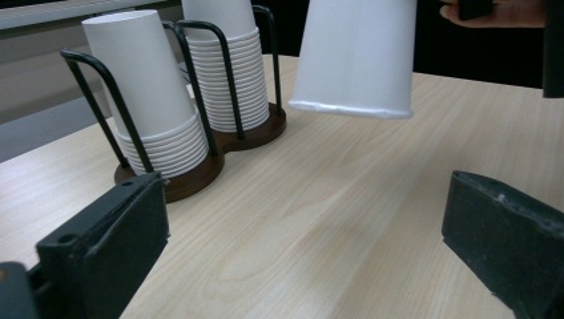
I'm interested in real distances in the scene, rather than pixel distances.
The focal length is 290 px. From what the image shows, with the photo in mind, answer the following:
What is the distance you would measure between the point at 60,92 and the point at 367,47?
5.368 feet

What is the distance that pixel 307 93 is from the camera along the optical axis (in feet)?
0.527

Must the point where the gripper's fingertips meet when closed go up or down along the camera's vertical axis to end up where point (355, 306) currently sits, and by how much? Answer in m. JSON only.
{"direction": "down", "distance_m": 0.077}

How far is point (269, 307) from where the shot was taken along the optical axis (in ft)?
0.557

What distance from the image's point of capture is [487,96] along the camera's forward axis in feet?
1.242

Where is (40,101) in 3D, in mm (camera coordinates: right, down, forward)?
(-1098, -265, 1301)

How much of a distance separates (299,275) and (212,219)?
0.284ft

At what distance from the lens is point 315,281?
0.594 feet

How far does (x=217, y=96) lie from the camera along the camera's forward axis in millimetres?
299

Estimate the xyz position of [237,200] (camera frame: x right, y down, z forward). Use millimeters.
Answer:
(-39, 35, 250)

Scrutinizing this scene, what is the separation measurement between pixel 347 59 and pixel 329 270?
0.425 feet

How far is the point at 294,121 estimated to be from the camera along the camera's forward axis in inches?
14.15

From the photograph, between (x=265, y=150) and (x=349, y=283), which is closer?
(x=349, y=283)

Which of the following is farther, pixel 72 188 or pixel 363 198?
pixel 72 188

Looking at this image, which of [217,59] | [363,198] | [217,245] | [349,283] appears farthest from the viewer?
[217,59]

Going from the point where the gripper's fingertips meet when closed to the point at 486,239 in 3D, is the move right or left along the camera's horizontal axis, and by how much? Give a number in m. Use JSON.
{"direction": "right", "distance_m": 0.043}

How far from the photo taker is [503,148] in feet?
0.920

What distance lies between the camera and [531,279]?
0.063 meters

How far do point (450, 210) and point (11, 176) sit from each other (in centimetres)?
41.2

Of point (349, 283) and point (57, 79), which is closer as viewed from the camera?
point (349, 283)

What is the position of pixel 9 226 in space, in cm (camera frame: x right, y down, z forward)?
(-23.3, 5.7, 24.5)

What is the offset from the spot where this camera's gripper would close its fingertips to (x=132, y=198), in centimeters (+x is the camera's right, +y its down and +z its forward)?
(-4.7, 0.2, -4.1)

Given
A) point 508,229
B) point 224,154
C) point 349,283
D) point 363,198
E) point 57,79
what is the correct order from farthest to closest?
point 57,79
point 224,154
point 363,198
point 349,283
point 508,229

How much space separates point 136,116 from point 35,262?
13.0 centimetres

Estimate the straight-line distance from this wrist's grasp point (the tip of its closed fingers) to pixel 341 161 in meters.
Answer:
0.177

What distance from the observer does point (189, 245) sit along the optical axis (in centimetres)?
21.3

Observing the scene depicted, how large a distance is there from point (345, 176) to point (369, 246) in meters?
0.079
